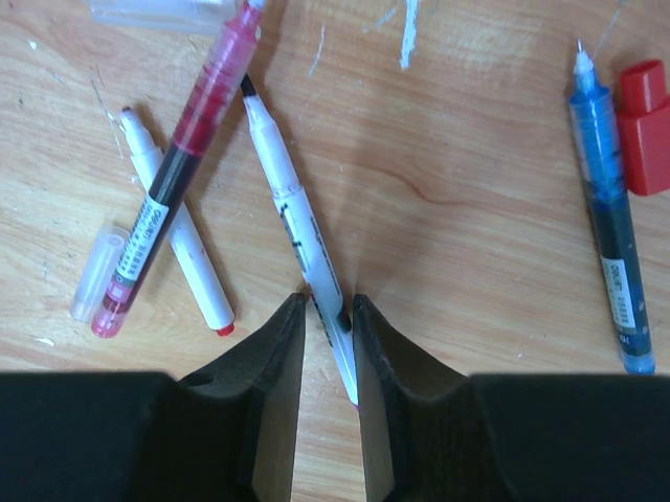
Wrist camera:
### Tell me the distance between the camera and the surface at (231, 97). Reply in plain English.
It's roughly 4.1 in from the lens.

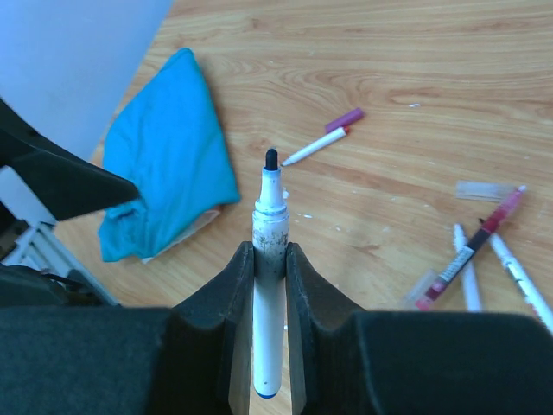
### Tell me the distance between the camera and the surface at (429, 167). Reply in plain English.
It's roughly 11.9 in from the lens.

